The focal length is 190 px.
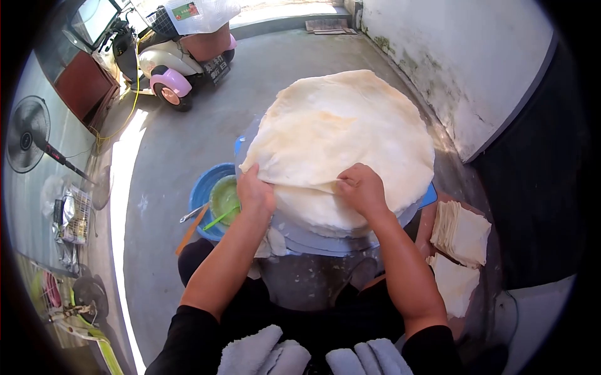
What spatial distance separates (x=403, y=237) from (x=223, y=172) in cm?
79.4

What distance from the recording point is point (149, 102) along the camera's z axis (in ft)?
4.028

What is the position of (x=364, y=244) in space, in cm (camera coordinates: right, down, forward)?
(16.9, 17.5, 46.0)

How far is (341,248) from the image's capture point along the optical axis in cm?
46.6

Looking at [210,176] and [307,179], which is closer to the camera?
[307,179]

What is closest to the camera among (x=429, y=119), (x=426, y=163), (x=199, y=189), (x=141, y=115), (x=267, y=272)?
(x=426, y=163)

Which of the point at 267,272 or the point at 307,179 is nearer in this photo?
the point at 307,179

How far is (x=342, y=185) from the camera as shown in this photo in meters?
0.411

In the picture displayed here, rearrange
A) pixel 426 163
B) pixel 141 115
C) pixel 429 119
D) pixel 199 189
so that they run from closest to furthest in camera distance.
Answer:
1. pixel 426 163
2. pixel 199 189
3. pixel 429 119
4. pixel 141 115

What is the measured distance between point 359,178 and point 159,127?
1510 mm

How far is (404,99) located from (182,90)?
4.034 feet

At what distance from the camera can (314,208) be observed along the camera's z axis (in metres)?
0.448

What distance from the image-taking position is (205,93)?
121.7cm

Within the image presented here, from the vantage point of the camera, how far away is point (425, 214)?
629 mm

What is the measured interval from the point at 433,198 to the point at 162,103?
1864 millimetres

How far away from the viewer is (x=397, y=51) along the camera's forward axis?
123.6cm

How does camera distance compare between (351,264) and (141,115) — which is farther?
(141,115)

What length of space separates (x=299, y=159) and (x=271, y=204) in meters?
0.150

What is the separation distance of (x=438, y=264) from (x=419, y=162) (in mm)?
393

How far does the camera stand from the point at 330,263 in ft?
2.415

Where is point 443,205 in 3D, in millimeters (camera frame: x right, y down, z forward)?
(562, 112, 592)

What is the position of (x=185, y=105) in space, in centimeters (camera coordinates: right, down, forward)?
(-79.5, -50.0, 110.7)

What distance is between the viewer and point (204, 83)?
1166 millimetres
